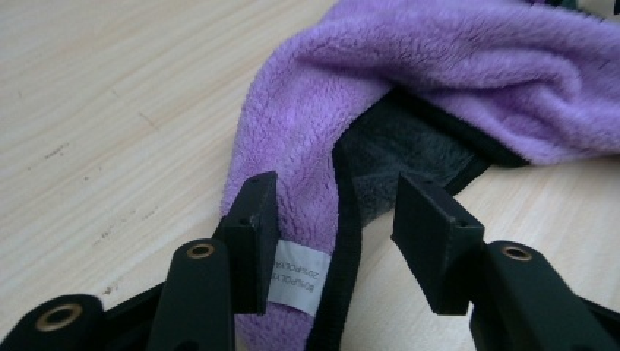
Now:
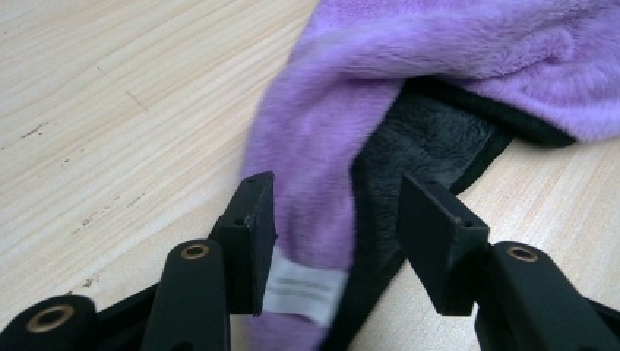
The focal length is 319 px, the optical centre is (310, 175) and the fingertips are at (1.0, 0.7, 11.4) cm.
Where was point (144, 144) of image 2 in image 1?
[156, 161]
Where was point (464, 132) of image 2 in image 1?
[447, 150]
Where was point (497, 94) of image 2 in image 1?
[475, 119]
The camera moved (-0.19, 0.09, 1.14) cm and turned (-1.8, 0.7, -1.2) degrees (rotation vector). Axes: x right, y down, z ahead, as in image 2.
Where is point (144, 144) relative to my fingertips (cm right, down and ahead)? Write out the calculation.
Match in image 1: (156, 161)
Lens distortion: small
Without the rotation = (156, 161) rotated by (1.8, -0.7, 1.2) degrees = (151, 148)
Parallax in x = 151 - 144 = 7 px, too small to triangulate
Depth by eye ≈ 15.0 cm
Right of the camera = (x - centre x) * depth / focal length = (144 - 310) * 15.0 / 319 = -7.8 cm
Down from the camera = (y - centre y) * depth / focal length = (144 - 175) * 15.0 / 319 = -1.5 cm
From the fingertips = (right, down, depth) - fingertips = (-7.8, -1.5, 15.0) - (1.0, 0.7, 11.4) = (-8.8, -2.2, 3.6) cm
Would the fingertips close on that exact spot? no
